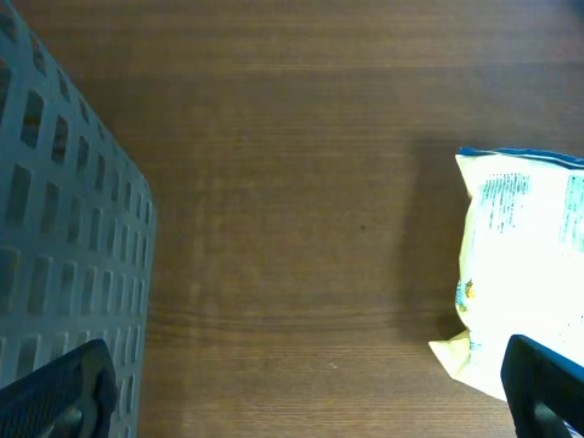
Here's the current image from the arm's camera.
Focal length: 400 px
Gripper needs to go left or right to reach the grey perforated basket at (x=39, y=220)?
Easy: left.

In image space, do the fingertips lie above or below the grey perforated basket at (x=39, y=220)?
In the image, the fingertips are below the grey perforated basket at (x=39, y=220).

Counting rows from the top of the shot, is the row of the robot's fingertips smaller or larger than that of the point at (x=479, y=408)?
The row number is smaller for the robot's fingertips.

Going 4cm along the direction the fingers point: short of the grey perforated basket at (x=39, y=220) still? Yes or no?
Yes.

